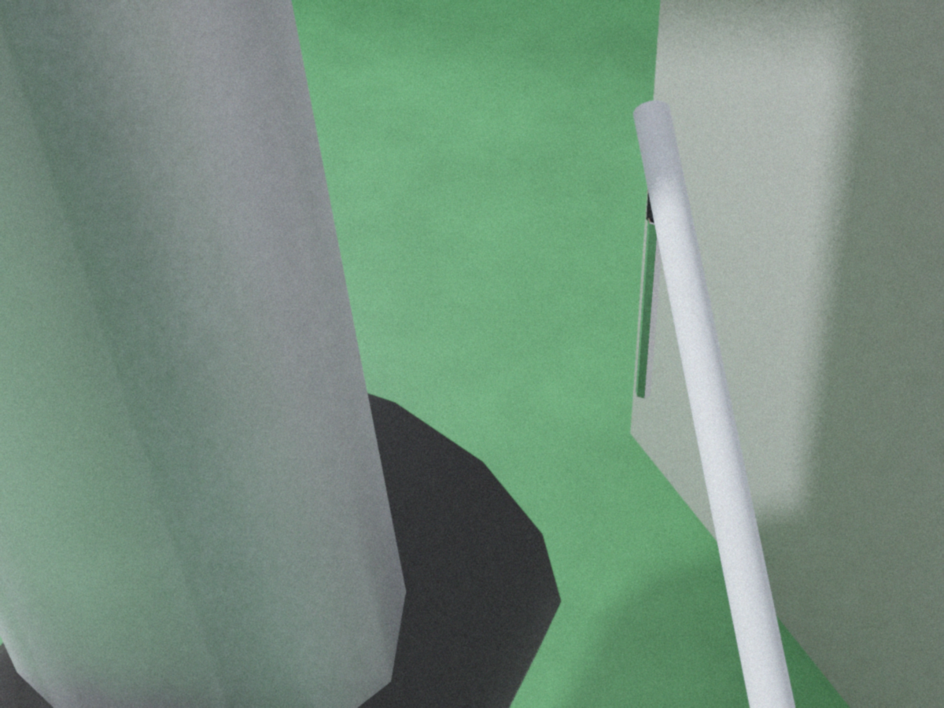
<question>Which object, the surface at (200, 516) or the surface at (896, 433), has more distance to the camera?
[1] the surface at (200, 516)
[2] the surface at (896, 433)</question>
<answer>2</answer>
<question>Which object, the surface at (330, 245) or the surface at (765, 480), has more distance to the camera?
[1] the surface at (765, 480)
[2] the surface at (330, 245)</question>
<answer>1</answer>
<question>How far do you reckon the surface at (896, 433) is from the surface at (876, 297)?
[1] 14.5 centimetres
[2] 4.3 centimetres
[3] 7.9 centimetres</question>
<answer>2</answer>
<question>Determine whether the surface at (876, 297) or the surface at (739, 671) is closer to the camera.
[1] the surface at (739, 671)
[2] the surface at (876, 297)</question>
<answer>2</answer>
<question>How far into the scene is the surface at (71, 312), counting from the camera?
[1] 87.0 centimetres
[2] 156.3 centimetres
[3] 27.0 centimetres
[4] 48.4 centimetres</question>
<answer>3</answer>
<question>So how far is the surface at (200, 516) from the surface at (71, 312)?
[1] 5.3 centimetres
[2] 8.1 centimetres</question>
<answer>1</answer>
